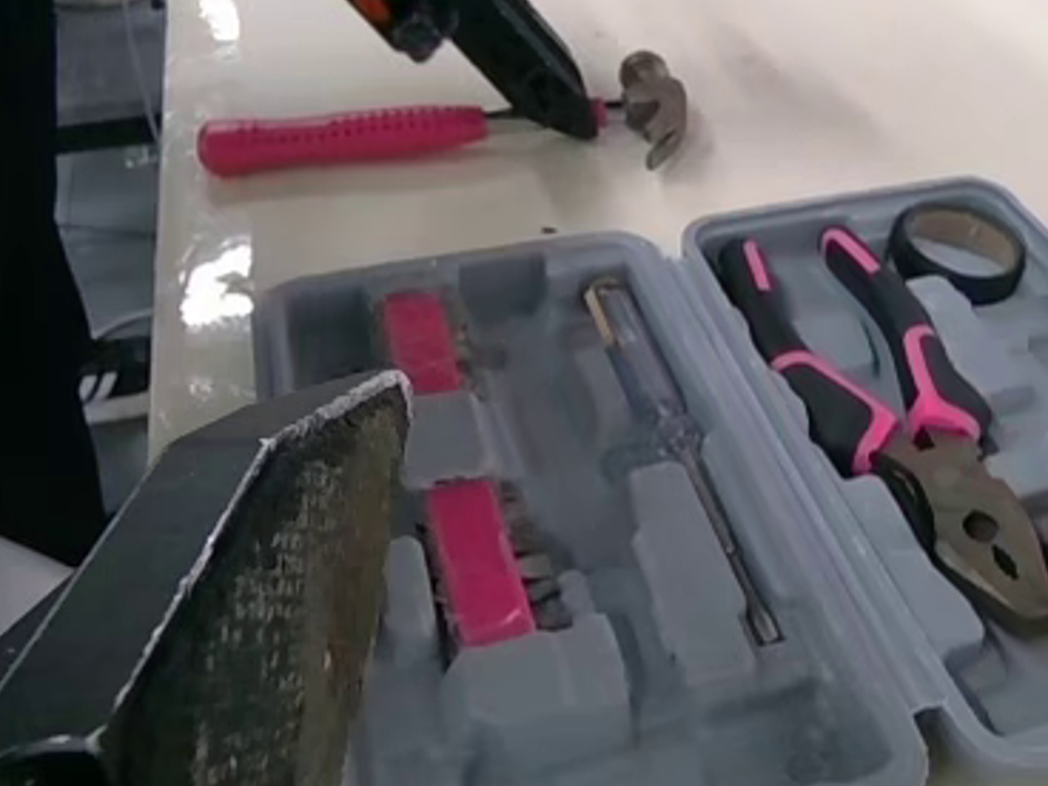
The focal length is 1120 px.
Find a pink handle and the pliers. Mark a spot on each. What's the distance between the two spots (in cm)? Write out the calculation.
Pink handle: at (397, 132), depth ≈ 41.5 cm
Pliers: at (966, 516), depth ≈ 27.1 cm
Difference across the image ≈ 21.3 cm
Depth difference = 41.5 - 27.1 = 14.4 cm
Distance = sqrt(difference across the image^2 + depth difference^2) = sqrt(21.3^2 + 14.4^2) = 25.7 cm
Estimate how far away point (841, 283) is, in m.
0.34
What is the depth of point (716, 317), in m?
0.32
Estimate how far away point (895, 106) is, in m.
0.47
